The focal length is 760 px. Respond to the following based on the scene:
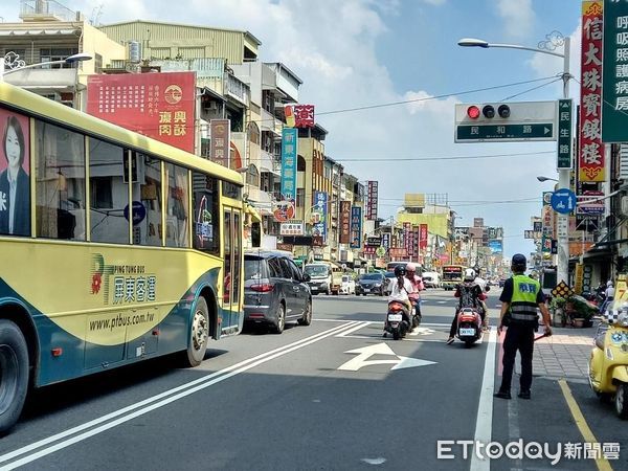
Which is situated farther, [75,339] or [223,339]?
[223,339]

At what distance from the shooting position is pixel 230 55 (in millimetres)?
55000

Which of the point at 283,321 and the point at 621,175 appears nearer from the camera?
the point at 283,321

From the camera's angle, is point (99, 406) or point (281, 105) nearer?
point (99, 406)

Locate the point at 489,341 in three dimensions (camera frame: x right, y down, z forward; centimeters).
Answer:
(408, 247, 1766)

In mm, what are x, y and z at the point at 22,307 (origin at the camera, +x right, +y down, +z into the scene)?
(-2826, 695, 7348)

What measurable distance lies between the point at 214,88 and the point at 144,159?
36.5m

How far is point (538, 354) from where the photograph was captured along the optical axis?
1524cm

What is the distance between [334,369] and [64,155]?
5.88 meters

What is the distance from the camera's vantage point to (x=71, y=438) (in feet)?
23.4

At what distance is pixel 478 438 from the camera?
24.6 ft

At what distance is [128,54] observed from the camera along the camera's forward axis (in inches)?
1748

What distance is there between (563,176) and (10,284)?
62.5 feet

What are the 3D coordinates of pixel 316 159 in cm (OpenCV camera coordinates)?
(26, -758, 7575)

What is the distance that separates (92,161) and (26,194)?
1.41 meters

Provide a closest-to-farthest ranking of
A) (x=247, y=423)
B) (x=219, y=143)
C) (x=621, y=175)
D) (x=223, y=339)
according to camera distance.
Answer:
(x=247, y=423) < (x=223, y=339) < (x=621, y=175) < (x=219, y=143)

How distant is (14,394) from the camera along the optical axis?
7293 mm

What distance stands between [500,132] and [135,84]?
1999 cm

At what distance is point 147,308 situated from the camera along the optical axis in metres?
10.2

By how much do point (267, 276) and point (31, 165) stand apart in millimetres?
10389

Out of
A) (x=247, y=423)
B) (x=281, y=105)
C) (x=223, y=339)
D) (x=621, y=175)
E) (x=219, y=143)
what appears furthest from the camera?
(x=281, y=105)

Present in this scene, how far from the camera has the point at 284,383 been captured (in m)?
10.6

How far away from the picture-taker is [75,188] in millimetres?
8320
